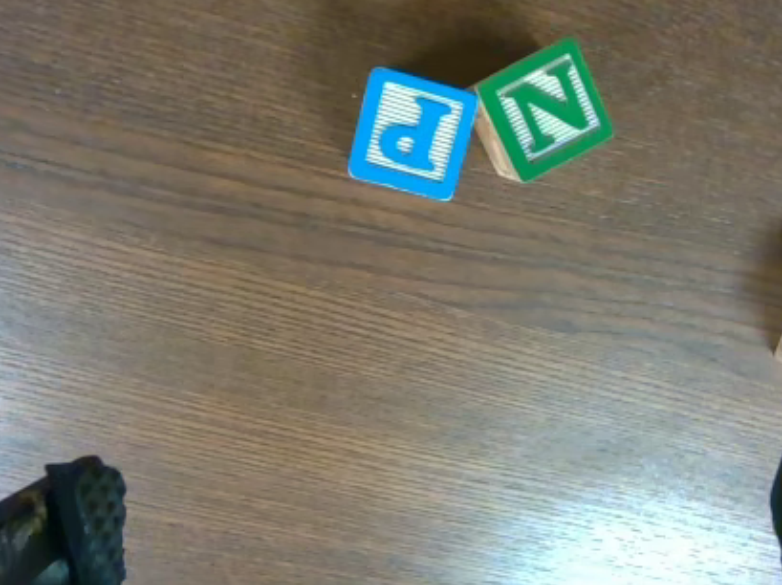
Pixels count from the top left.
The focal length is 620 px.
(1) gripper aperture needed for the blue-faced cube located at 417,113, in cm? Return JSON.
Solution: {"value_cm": 3}
